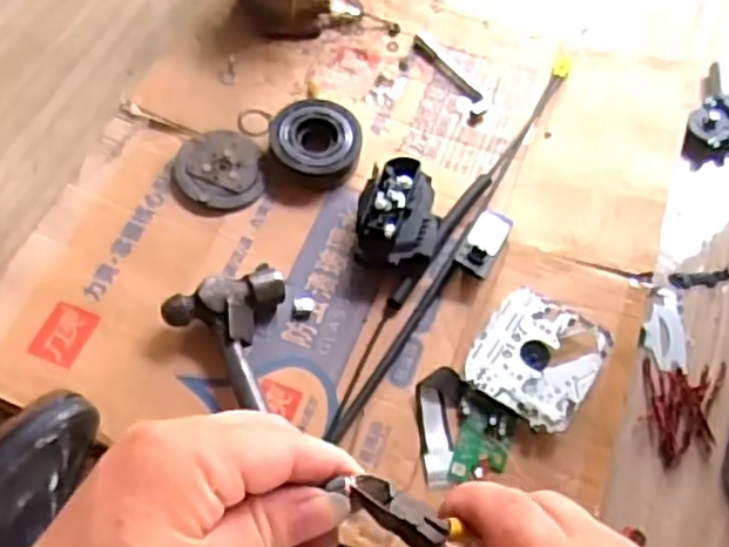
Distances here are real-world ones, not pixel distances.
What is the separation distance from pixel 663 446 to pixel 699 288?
0.195 meters

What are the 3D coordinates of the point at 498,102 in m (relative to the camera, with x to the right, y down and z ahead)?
(0.164, -0.209, 0.957)

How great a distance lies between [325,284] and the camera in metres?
0.829

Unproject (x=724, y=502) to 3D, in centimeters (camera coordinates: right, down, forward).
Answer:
(34.9, 22.2, 75.5)

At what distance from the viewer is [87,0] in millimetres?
1030

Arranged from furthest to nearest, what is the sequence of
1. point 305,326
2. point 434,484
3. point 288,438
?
point 305,326 > point 434,484 > point 288,438

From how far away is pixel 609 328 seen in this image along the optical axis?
31.61 inches

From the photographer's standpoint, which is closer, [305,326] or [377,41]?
[305,326]

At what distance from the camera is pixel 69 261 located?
0.821 meters

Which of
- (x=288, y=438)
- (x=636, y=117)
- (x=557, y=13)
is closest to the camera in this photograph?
(x=288, y=438)

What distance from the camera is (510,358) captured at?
772 millimetres

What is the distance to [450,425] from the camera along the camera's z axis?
0.754 m

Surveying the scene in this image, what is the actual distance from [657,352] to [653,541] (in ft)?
0.638

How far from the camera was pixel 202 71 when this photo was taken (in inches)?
37.95

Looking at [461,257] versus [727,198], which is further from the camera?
[727,198]

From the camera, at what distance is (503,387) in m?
0.755

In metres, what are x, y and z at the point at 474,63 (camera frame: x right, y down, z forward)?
(0.140, -0.265, 0.989)

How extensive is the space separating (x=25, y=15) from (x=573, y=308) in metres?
0.784

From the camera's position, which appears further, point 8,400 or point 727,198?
point 727,198

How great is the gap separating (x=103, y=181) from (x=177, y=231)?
10.8 centimetres

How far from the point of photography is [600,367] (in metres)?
0.768

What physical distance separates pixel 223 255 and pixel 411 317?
21.2 cm

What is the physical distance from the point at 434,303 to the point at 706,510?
329mm
